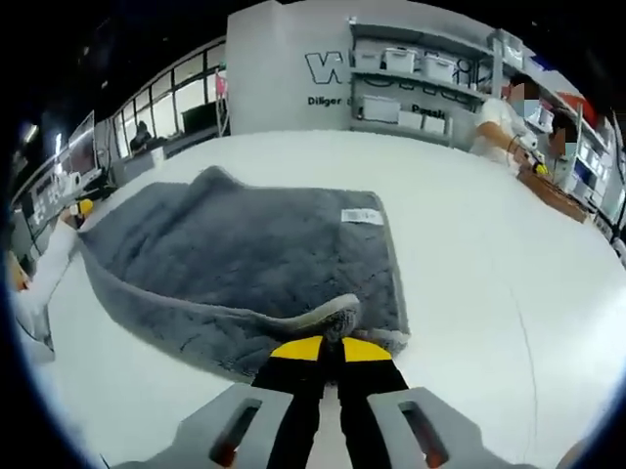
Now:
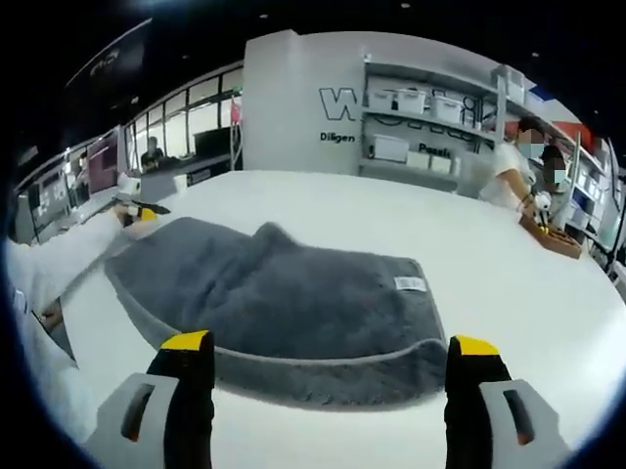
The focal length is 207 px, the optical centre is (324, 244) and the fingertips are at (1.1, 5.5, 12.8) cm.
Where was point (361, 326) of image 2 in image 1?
[281, 265]
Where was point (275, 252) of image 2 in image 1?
[212, 195]
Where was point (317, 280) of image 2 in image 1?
[246, 218]
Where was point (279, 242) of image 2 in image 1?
[220, 185]
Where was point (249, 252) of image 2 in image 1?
[185, 197]
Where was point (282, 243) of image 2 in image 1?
[223, 186]
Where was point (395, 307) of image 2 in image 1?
[332, 242]
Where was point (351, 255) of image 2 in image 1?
[296, 191]
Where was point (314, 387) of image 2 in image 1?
[195, 339]
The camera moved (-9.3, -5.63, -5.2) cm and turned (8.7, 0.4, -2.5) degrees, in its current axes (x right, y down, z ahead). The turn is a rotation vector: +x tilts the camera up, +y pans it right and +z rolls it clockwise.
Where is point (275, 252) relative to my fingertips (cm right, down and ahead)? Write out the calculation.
Same point in image 1: (212, 195)
Lens distortion: too large to triangulate
Estimated depth ≈ 36.3 cm
Right of the camera = (x - centre x) * depth / focal length = (275 - 324) * 36.3 / 207 = -8.6 cm
Down from the camera = (y - centre y) * depth / focal length = (252 - 244) * 36.3 / 207 = 1.4 cm
From the fingertips = (right, down, depth) - fingertips = (-8.6, 1.4, 36.3) - (1.1, 5.5, 12.8) = (-9.7, -4.1, 23.5) cm
Is that point where the fingertips would close? no
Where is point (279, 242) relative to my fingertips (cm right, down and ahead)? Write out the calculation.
Same point in image 1: (220, 185)
Lens distortion: too large to triangulate
Estimated depth ≈ 36.7 cm
Right of the camera ≈ -8.1 cm
Down from the camera ≈ -0.2 cm
From the fingertips = (right, down, depth) - fingertips = (-8.1, -0.2, 36.7) - (1.1, 5.5, 12.8) = (-9.2, -5.7, 23.9) cm
Is that point where the fingertips would close? no
